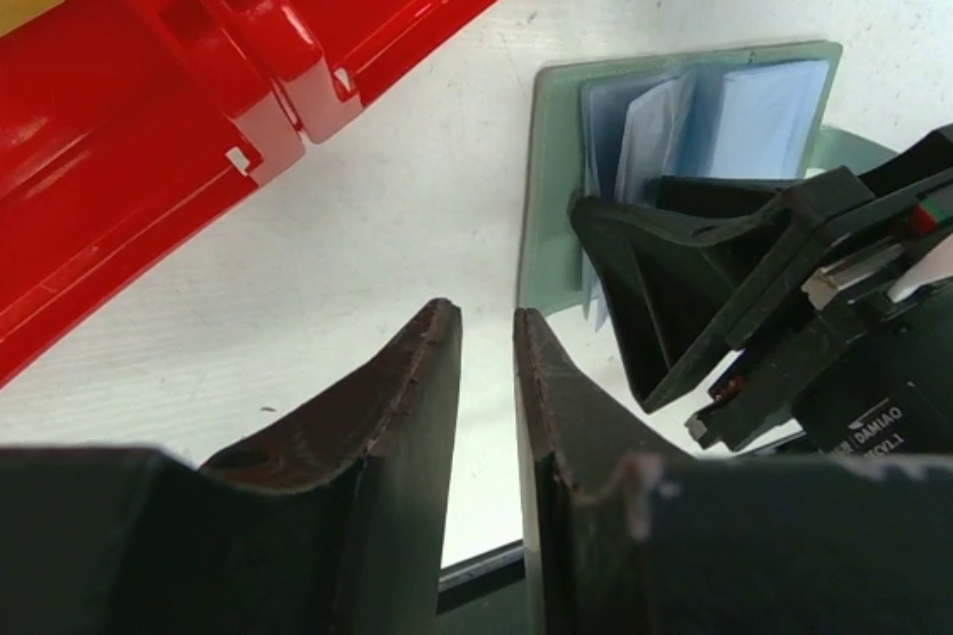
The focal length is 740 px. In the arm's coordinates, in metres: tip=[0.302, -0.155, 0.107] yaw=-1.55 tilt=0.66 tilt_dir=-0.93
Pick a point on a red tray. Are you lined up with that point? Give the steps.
Red tray: at (133, 125)
Spot straight below the gripper: (319, 151)
Error right in the picture ≈ -0.049 m
Error up in the picture ≈ 0.023 m
Picture right, in the arm's axes = (cos(yaw), sin(yaw)) = (cos(-1.55), sin(-1.55)) = (0.021, -1.000)
Picture up, in the arm's axes = (-sin(yaw), cos(yaw)) = (1.000, 0.021)
Move = error right × picture right + error up × picture up = -0.049 × (0.021, -1.000) + 0.023 × (1.000, 0.021) = (0.022, 0.049) m
Target = tip + move = (0.302, -0.155) + (0.022, 0.049) = (0.324, -0.106) m
Length of the move = √(0.022² + 0.049²) = 0.054 m
Lined up (within 0.02 m)? 0.054 ≥ 0.02, so no
